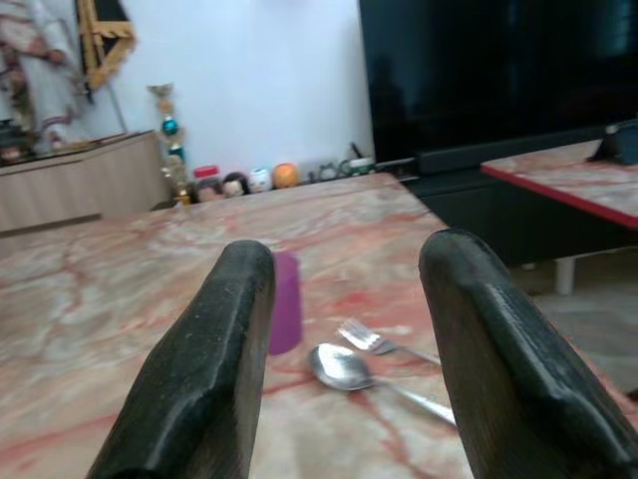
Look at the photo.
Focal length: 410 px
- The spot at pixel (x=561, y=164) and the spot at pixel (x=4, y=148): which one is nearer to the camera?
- the spot at pixel (x=561, y=164)
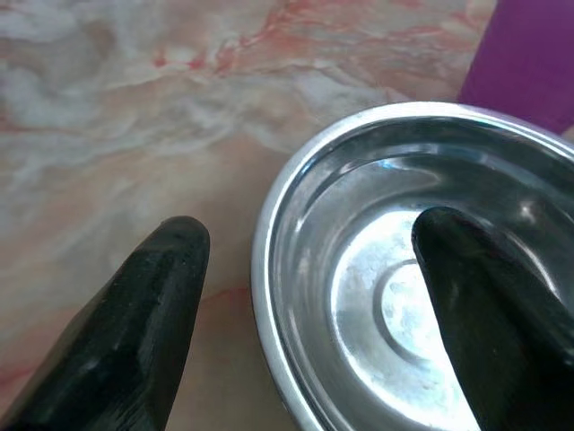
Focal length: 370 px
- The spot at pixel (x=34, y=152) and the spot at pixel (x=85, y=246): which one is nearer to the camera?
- the spot at pixel (x=85, y=246)
